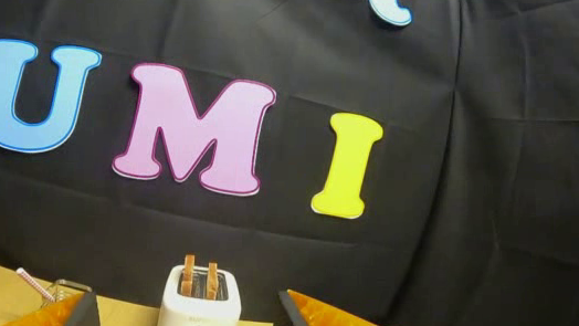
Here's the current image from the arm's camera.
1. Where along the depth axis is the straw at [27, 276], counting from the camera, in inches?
16.3 inches
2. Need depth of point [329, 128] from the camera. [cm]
90.5 centimeters
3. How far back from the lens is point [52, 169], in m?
0.712 meters
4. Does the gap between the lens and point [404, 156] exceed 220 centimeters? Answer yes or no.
no
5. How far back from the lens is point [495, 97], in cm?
94.2 centimeters
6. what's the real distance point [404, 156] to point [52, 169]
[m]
0.907 meters
